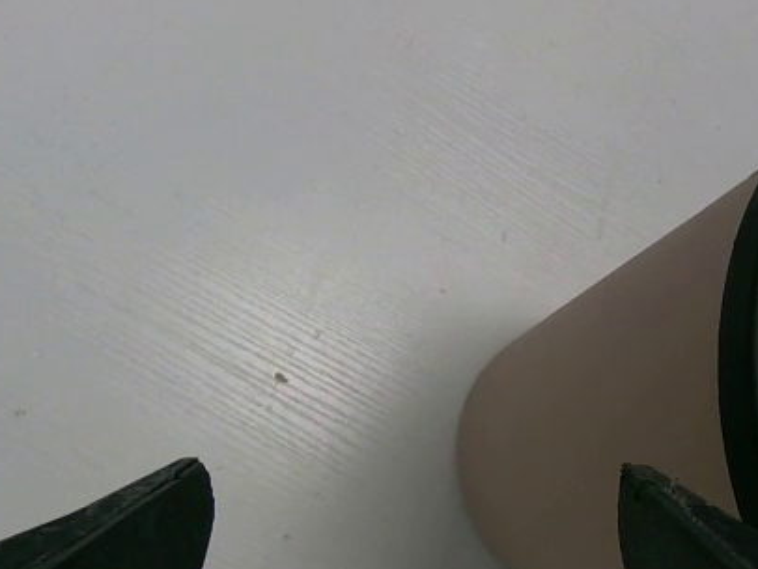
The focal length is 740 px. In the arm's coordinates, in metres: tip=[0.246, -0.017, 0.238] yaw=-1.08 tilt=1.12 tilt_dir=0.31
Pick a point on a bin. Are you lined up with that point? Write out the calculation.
Bin: pixel (602, 446)
Where the gripper would land if lowered straight down: (266, 514)
Error right in the picture ~ 0.095 m
Error up in the picture ~ 0.021 m
Picture right, in the arm's axes = (cos(yaw), sin(yaw)) = (cos(-1.08), sin(-1.08)) = (0.471, -0.882)
Picture up, in the arm's axes = (-sin(yaw), cos(yaw)) = (0.882, 0.471)
Move = error right * picture right + error up * picture up = 0.095 * (0.471, -0.882) + 0.021 * (0.882, 0.471) = (0.063, -0.074) m
Goal = tip + move = (0.246, -0.017) + (0.063, -0.074) = (0.309, -0.091) m
Length of the move = sqrt(0.063**2 + (-0.074)**2) = 0.097 m
Lined up (within 0.02 m)? 0.097 >= 0.02, so no
